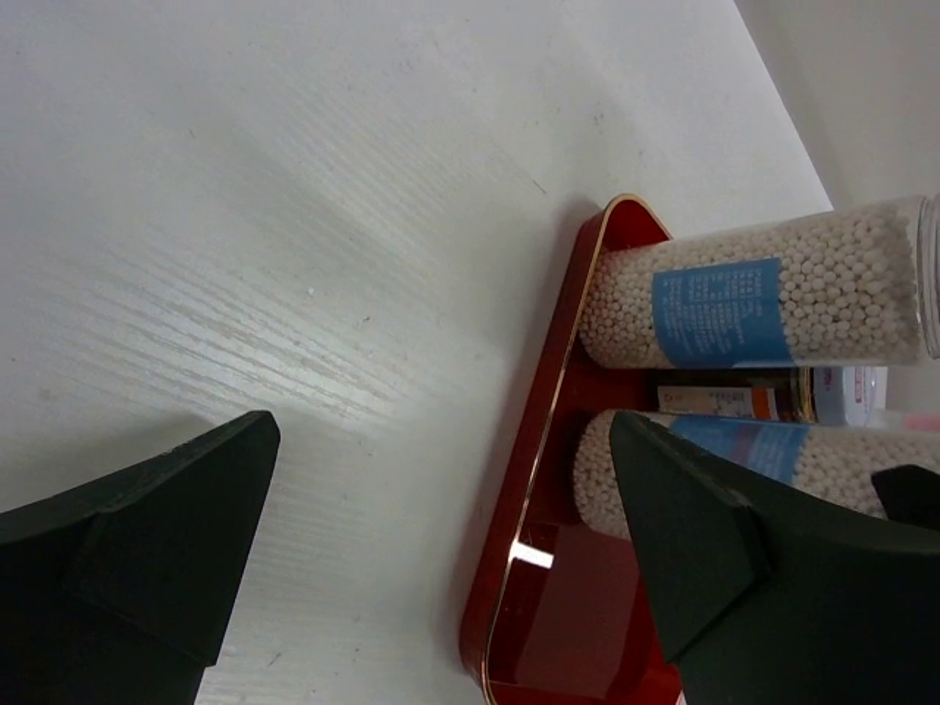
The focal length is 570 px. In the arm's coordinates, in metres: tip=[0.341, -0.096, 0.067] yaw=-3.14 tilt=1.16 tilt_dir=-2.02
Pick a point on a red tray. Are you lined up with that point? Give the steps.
Red tray: pixel (555, 630)
Going straight down, the gripper lands at: (329, 422)
Gap right in the image ≈ 0.121 m
Gap up in the image ≈ -0.097 m
Image right, in the arm's axes = (cos(yaw), sin(yaw)) = (cos(-3.14), sin(-3.14)) = (-1.000, -0.002)
Image up, in the arm's axes = (-sin(yaw), cos(yaw)) = (0.002, -1.000)
Move = gap right × image right + gap up × image up = 0.121 × (-1.000, -0.002) + (-0.097) × (0.002, -1.000) = (-0.121, 0.097) m
Target = tip + move = (0.341, -0.096) + (-0.121, 0.097) = (0.220, 0.001) m
Length of the move = √((-0.121)² + 0.097²) = 0.155 m
Lined up (within 0.02 m)? 0.155 ≥ 0.02, so no
